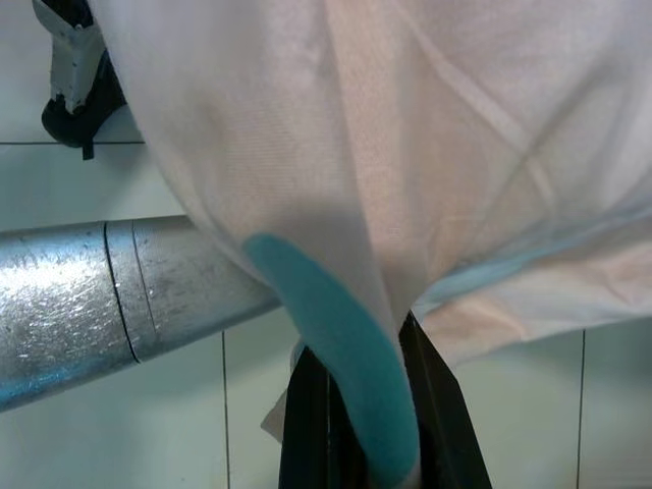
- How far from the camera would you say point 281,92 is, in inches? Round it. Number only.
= 3
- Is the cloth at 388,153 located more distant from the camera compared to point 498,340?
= No
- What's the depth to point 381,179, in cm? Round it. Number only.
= 8
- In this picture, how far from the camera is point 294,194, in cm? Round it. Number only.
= 7
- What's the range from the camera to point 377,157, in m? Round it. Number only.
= 0.08
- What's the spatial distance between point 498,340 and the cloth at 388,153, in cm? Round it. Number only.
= 10
